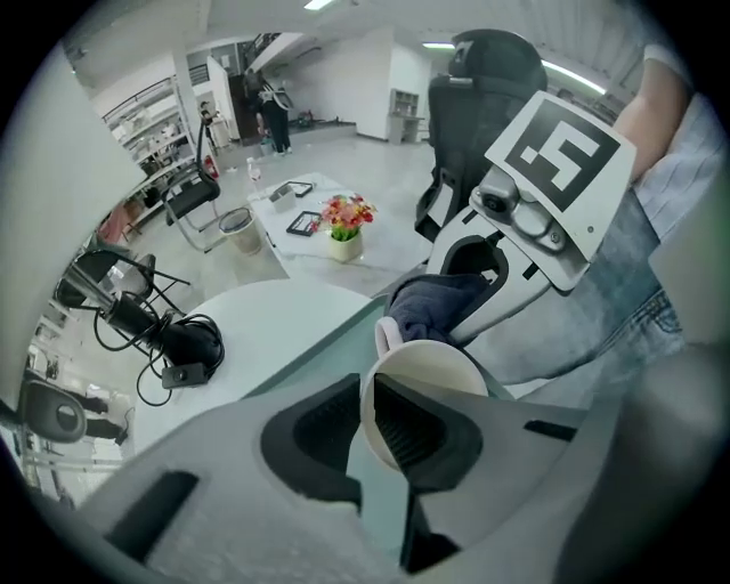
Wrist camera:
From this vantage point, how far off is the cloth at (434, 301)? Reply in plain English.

Seen from the camera, the cloth at (434, 301) lies at a depth of 13.4 cm.

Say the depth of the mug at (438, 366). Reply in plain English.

In this image, the depth of the mug at (438, 366) is roughly 12.1 cm.

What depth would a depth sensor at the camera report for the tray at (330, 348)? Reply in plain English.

The tray at (330, 348) sits 19.8 cm from the camera.

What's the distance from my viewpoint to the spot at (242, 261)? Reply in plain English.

The spot at (242, 261) has a depth from the camera of 110.6 cm.

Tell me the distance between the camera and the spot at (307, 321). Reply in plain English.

As far as I can tell, the spot at (307, 321) is 21.5 cm from the camera.

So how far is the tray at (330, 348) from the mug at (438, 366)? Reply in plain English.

The actual distance between the tray at (330, 348) and the mug at (438, 366) is close to 12.5 cm.

